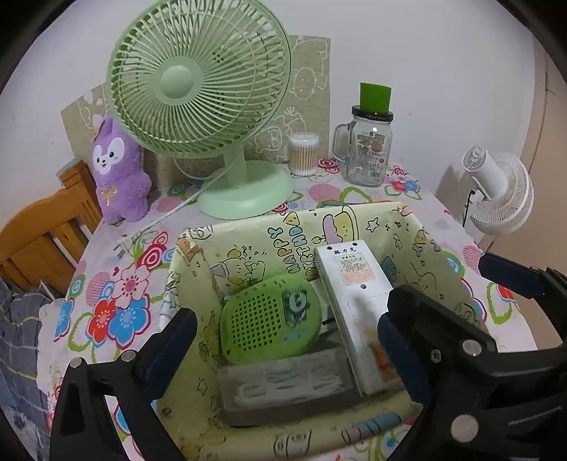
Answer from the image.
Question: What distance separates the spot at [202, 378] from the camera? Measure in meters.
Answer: 0.119 m

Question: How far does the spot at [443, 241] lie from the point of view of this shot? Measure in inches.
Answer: 10.5 in

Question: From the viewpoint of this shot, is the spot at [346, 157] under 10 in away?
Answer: no

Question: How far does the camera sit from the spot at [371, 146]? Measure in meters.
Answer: 0.314 m

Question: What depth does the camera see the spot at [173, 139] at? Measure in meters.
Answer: 0.198 m

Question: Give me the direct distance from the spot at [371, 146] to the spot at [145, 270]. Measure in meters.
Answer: 0.396 m

